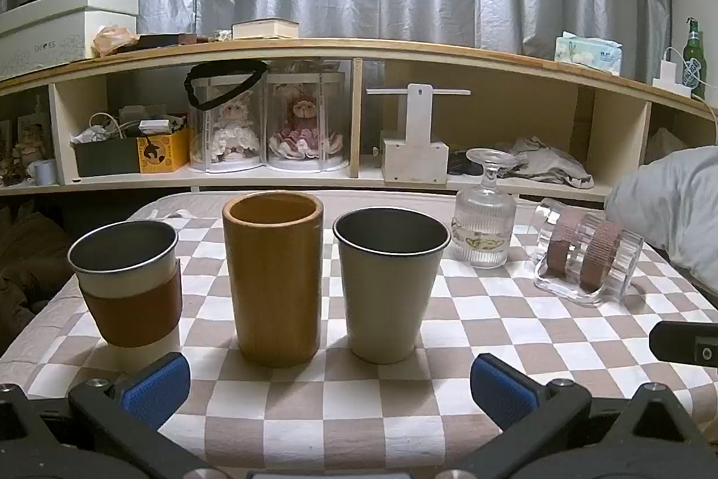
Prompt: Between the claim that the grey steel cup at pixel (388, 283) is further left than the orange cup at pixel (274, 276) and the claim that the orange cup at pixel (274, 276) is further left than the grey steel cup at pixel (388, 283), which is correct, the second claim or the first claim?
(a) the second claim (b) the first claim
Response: (a) the second claim

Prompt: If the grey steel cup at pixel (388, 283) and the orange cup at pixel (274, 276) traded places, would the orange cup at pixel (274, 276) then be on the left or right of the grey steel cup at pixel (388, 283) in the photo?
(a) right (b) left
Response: (a) right

